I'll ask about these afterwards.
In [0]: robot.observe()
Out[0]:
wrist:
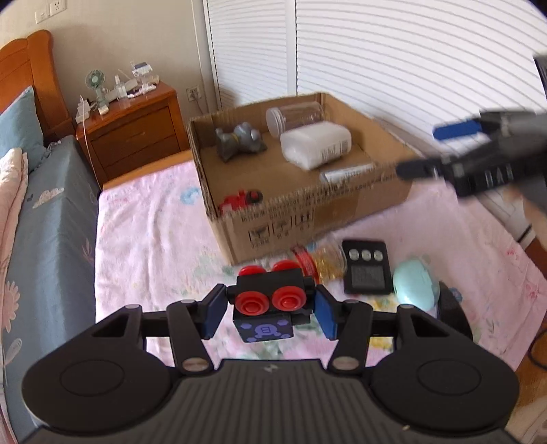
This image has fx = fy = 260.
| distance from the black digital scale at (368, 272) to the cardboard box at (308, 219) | 84 millimetres |
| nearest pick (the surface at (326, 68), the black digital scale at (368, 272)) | the black digital scale at (368, 272) |
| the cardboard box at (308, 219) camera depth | 258 millimetres |
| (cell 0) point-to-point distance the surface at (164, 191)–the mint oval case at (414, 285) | 354 millimetres |
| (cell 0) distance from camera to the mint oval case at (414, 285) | 219 millimetres |
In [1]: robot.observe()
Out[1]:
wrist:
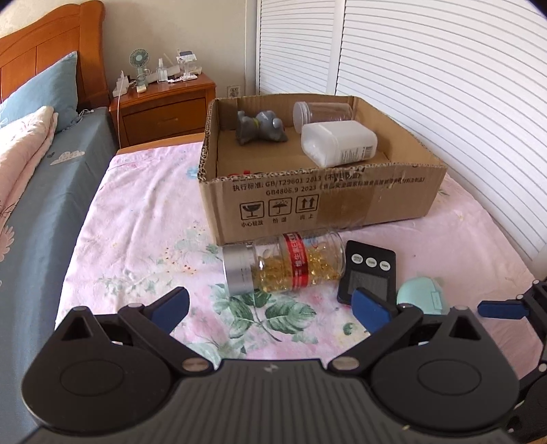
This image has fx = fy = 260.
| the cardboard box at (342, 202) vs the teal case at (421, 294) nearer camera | the teal case |
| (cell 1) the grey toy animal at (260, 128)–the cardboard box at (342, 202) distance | 186 millimetres |
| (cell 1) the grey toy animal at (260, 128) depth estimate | 345 millimetres |
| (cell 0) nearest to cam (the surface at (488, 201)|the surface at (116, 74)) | the surface at (488, 201) |
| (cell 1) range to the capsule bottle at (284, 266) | 182 millimetres |
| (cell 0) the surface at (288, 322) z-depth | 135 millimetres |
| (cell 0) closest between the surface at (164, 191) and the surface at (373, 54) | the surface at (164, 191) |
